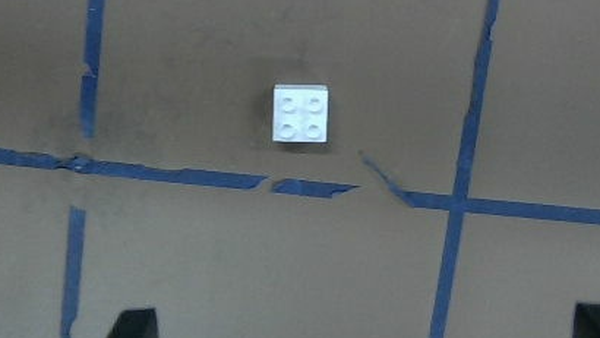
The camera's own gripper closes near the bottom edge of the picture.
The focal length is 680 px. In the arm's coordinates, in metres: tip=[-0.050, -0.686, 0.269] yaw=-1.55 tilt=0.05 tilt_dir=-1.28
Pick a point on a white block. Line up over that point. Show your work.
White block: at (300, 106)
Spot straight below the gripper: (315, 136)
Error right in the image ~ -0.009 m
Error up in the image ~ 0.018 m
Image right, in the arm's axes = (cos(yaw), sin(yaw)) = (cos(-1.55), sin(-1.55)) = (0.021, -1.000)
Image up, in the arm's axes = (-sin(yaw), cos(yaw)) = (1.000, 0.021)
Move = error right * image right + error up * image up = -0.009 * (0.021, -1.000) + 0.018 * (1.000, 0.021) = (0.018, 0.009) m
Goal = tip + move = (-0.050, -0.686) + (0.018, 0.009) = (-0.032, -0.677) m
Length of the move = sqrt(0.018**2 + 0.009**2) = 0.02012 m
Lined up already (within 0.02 m)? 0.02012 >= 0.02, so no
